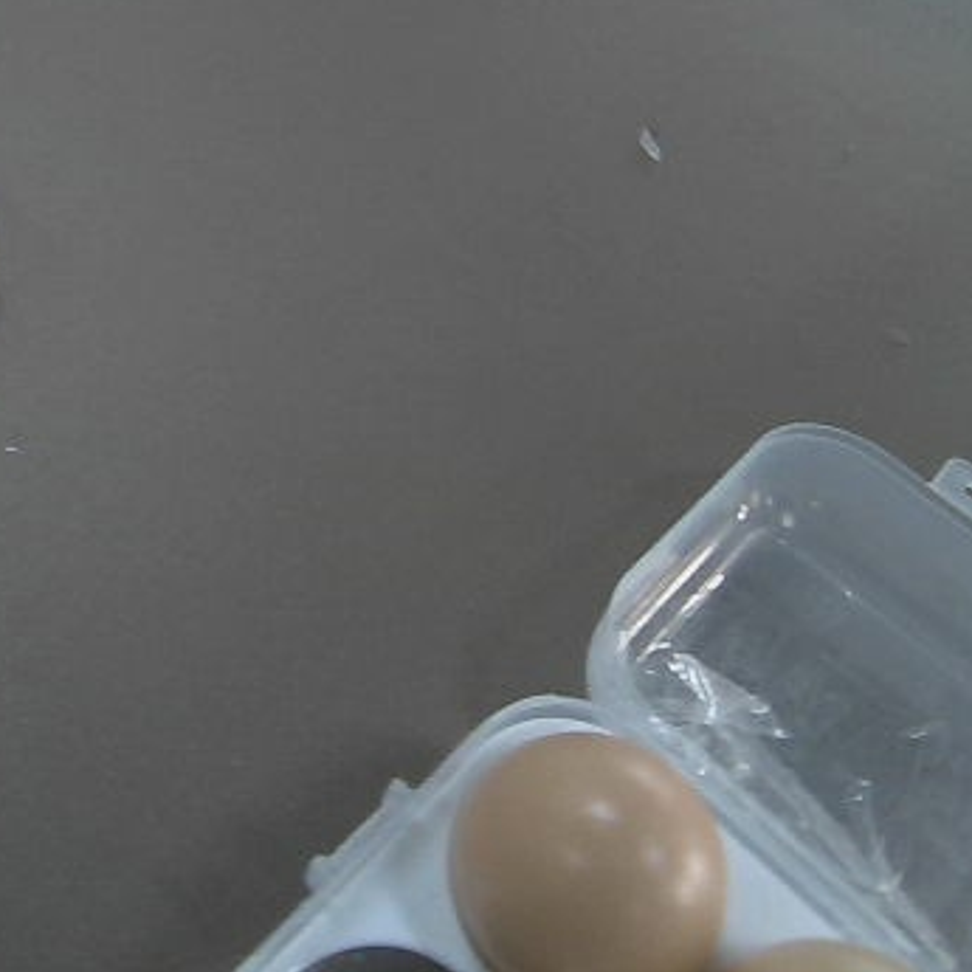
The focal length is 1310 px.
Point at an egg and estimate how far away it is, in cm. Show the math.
Location: (587, 877)
Edge pixels: (449, 874), (725, 874)
Size in pixels = 725 - 449 = 276 px
Real size ≈ 4.2 cm
Depth = focal length * real size / size in pixels = 1310 * 4.2 / 276 = 19.9 cm
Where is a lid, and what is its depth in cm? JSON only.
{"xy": [863, 652], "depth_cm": 29.2}
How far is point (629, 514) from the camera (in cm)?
30.8
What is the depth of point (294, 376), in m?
0.314
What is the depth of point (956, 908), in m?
0.257
